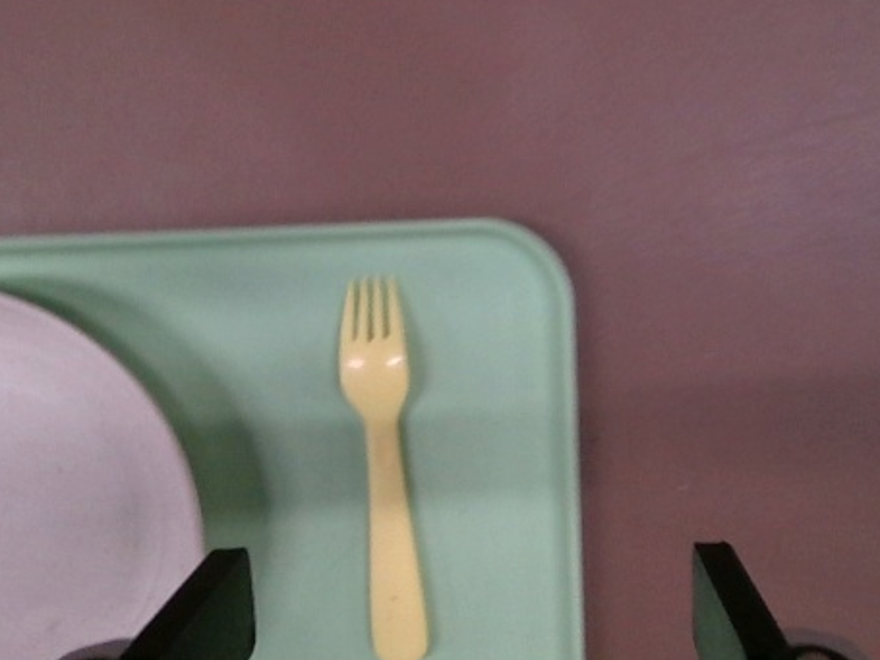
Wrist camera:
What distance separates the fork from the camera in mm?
294 mm.

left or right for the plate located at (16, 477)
Left.

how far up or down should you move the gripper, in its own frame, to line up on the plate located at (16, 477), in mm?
Down 32 mm.

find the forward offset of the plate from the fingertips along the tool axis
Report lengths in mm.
128 mm.

